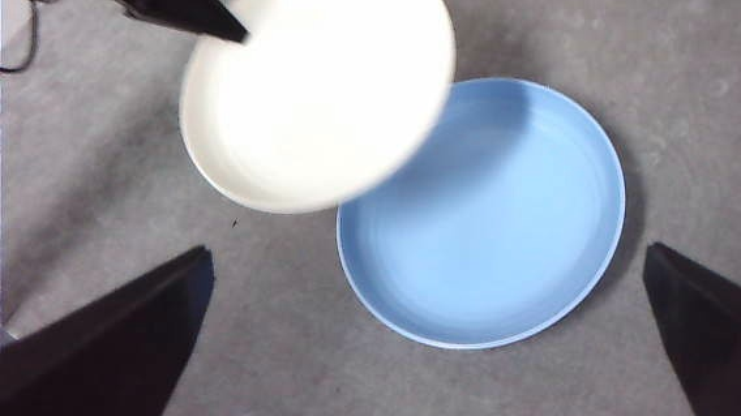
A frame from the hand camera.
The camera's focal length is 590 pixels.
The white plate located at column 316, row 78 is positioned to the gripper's left.
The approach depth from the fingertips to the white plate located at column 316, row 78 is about 29.1 cm.
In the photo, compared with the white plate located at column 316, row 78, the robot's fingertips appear lower.
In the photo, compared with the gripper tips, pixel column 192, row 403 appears lower.
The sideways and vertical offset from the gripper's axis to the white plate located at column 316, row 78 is 7.9 cm left and 4.9 cm down.
